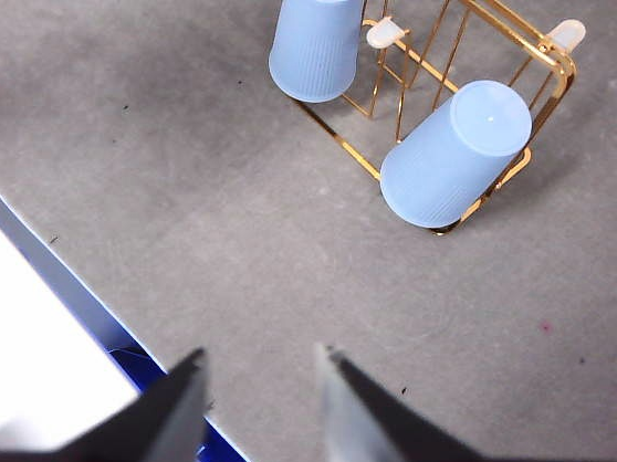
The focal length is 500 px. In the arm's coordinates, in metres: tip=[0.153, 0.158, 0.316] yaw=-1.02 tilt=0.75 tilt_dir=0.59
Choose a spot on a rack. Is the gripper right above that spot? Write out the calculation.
Rack: at (545, 56)
Spot straight below the gripper: (283, 439)
Error right in the image: about 0.170 m
Error up in the image: about 0.224 m
Image right, in the arm's axes = (cos(yaw), sin(yaw)) = (cos(-1.02), sin(-1.02)) = (0.523, -0.852)
Image up, in the arm's axes = (-sin(yaw), cos(yaw)) = (0.852, 0.523)
Move = error right * image right + error up * image up = 0.170 * (0.523, -0.852) + 0.224 * (0.852, 0.523) = (0.280, -0.028) m
Target = tip + move = (0.153, 0.158) + (0.280, -0.028) = (0.433, 0.130) m
Distance to move = sqrt(0.280^2 + (-0.028)^2) = 0.281 m
Lined up (within 0.02 m)? 0.281 >= 0.02, so no
